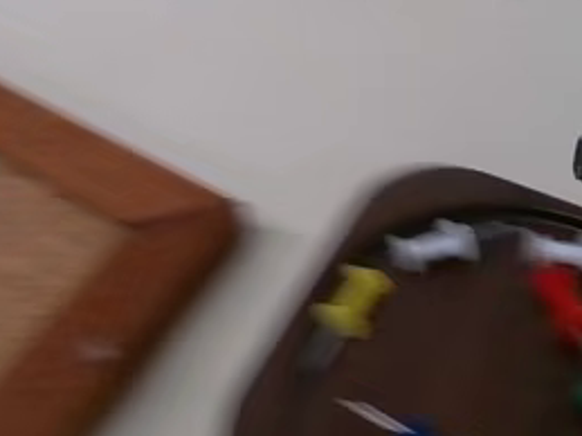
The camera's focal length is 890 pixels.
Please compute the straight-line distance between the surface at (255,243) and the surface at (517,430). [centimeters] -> 6.7 cm
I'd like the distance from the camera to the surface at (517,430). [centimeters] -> 16.9 cm
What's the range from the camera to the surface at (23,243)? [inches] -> 7.8 in
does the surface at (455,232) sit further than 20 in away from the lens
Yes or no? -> no
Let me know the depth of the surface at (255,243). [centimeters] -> 20.3 cm
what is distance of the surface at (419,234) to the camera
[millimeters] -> 193 mm
